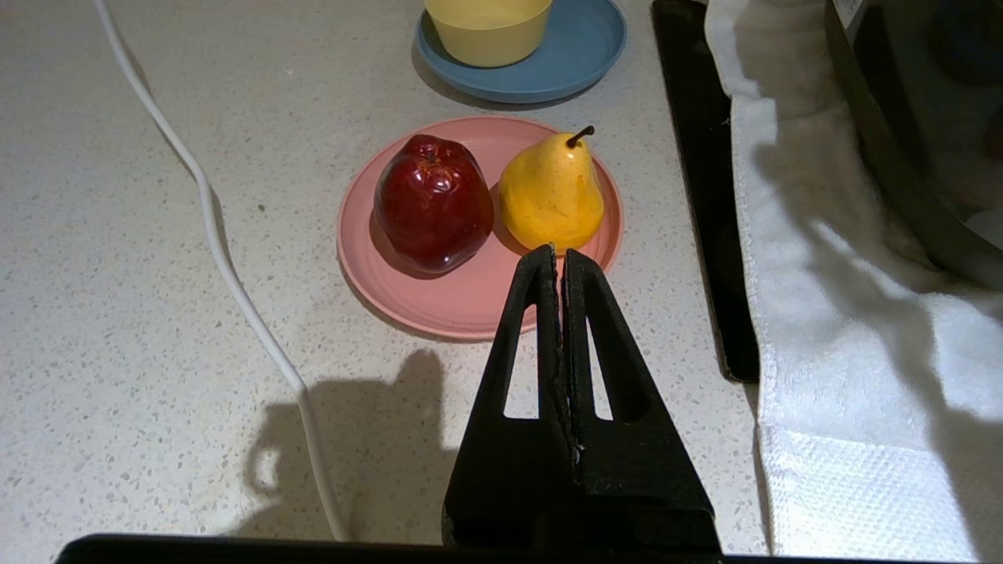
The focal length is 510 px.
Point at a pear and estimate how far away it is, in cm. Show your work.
Pixel: (553, 191)
Edge pixels: (498, 201), (600, 186)
Span in the image = √((600 − 498)² + (201 − 186)²) = 103 px
Physical span ≈ 6.8 cm
Depth = focal length × physical span / span in the image = 510 × 6.8 / 103 = 33.7 cm
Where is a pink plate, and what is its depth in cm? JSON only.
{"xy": [470, 305], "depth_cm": 35.1}
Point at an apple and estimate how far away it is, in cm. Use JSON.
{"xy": [432, 203], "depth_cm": 30.1}
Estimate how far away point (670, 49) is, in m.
0.519
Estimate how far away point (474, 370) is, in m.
0.332
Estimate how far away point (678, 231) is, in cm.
39.4
